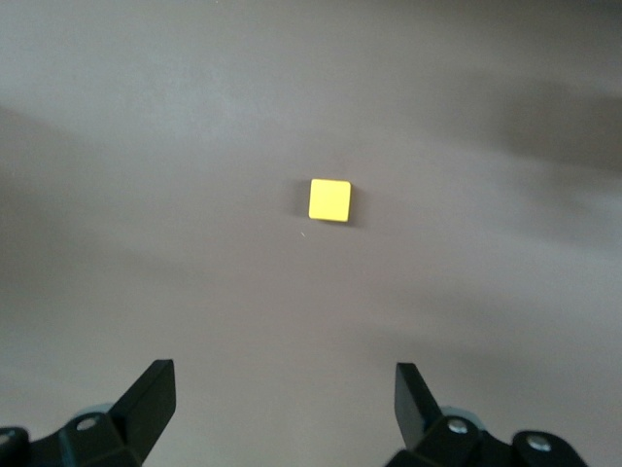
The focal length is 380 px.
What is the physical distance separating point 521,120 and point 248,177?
1.217 feet

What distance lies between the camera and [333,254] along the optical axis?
20.95 inches

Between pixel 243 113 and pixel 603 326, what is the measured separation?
1.885ft

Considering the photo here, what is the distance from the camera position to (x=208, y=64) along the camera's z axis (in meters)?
0.511

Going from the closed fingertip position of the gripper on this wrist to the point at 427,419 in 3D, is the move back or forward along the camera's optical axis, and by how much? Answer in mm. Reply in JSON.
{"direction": "back", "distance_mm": 51}

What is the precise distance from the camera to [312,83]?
0.503 m

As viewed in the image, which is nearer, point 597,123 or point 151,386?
point 151,386

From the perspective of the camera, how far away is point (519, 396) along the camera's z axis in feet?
1.757

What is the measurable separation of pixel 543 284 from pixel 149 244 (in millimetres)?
563

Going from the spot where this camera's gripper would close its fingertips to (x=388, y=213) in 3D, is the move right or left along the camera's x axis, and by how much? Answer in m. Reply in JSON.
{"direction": "right", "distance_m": 0.114}

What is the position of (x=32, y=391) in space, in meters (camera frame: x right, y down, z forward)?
(-0.457, 0.255, 0.607)

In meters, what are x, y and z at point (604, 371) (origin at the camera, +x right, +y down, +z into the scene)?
(0.406, 0.190, 0.520)

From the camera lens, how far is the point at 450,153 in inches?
19.66

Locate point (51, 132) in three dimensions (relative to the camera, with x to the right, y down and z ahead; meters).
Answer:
(-0.382, -0.149, 0.544)

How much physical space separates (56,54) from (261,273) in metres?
0.425

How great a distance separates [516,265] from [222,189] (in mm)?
421

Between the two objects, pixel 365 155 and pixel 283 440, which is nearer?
pixel 365 155

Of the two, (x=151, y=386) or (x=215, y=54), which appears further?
(x=215, y=54)

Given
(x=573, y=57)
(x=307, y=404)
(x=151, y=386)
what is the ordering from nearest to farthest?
(x=151, y=386)
(x=573, y=57)
(x=307, y=404)

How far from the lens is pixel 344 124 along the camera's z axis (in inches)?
19.93

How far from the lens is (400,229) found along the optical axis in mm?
519

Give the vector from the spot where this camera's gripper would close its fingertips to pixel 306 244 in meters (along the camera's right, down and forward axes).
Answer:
(0.001, -0.046, 0.370)

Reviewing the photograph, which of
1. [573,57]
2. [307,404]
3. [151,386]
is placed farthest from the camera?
[307,404]

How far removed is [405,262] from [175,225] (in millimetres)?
334

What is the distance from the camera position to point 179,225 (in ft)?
1.792

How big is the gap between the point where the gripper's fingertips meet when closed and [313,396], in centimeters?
44.0

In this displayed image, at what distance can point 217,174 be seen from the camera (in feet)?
1.742
